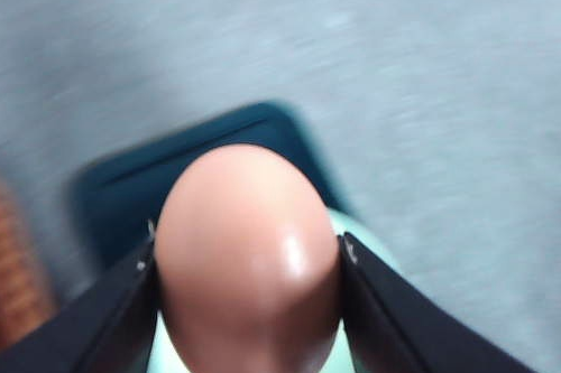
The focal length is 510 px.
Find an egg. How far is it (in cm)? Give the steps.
Location: (248, 249)
Edges: (158, 271), (339, 271)
Span in pixels = 339 - 158 = 181 px
Physical span ≈ 3.9 cm
Distance = focal length · physical span / span in pixels = 510 · 3.9 / 181 = 11.0 cm
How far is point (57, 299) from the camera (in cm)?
29.2
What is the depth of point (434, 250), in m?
0.365
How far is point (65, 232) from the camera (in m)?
0.309
